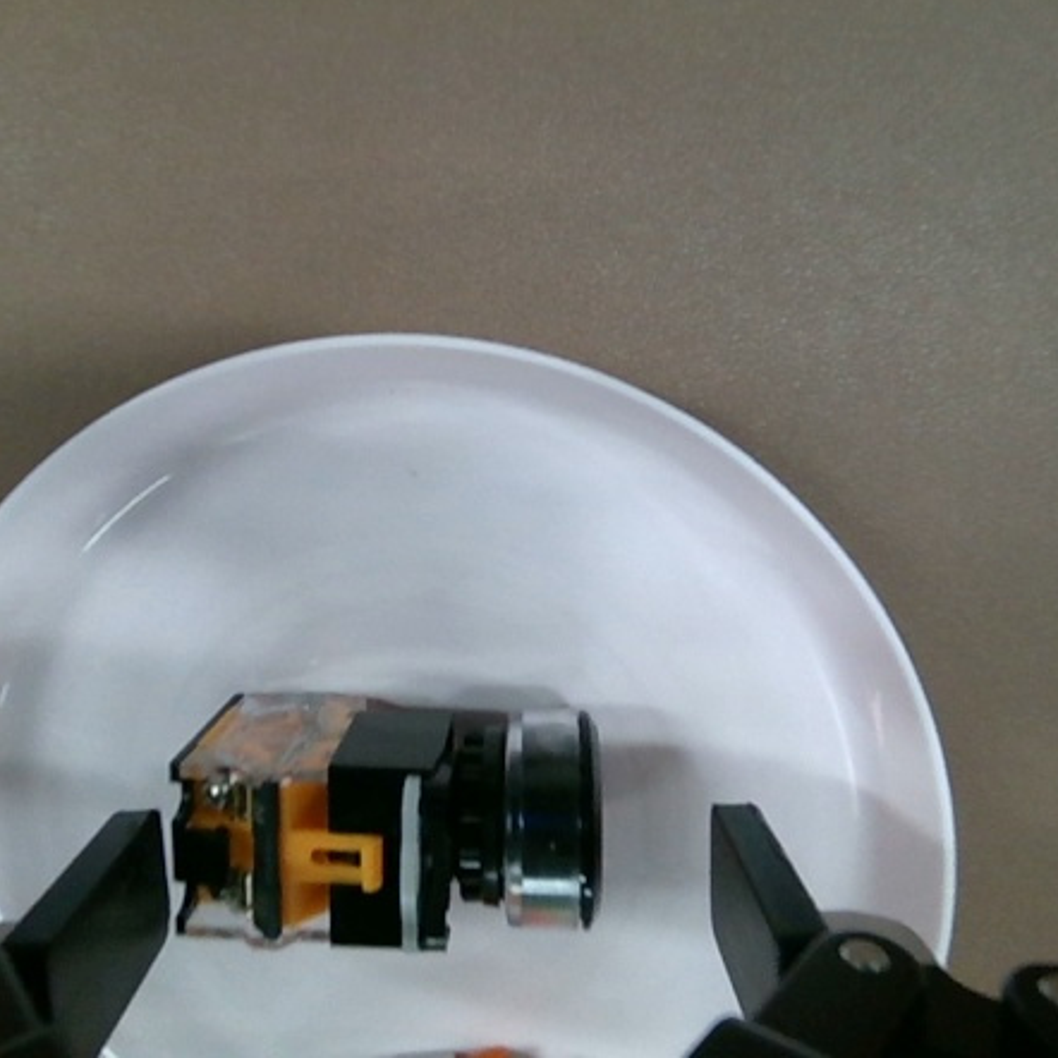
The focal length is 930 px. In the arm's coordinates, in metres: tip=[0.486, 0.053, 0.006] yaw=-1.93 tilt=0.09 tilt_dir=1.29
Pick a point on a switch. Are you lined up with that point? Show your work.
Switch: at (374, 831)
Going straight down, the gripper lands at: (437, 824)
Gap right in the image ≈ -0.005 m
Gap up in the image ≈ 0.013 m
Image right, in the arm's axes = (cos(yaw), sin(yaw)) = (cos(-1.93), sin(-1.93)) = (-0.352, -0.936)
Image up, in the arm's axes = (-sin(yaw), cos(yaw)) = (0.936, -0.352)
Move = gap right × image right + gap up × image up = -0.005 × (-0.352, -0.936) + 0.013 × (0.936, -0.352) = (0.014, 0.000) m
Goal = tip + move = (0.486, 0.053) + (0.014, 0.000) = (0.500, 0.053) m
Distance to move = √(0.014² + 0.000²) = 0.014 m
Lined up (within 0.02 m)? 0.014 < 0.02, so yes
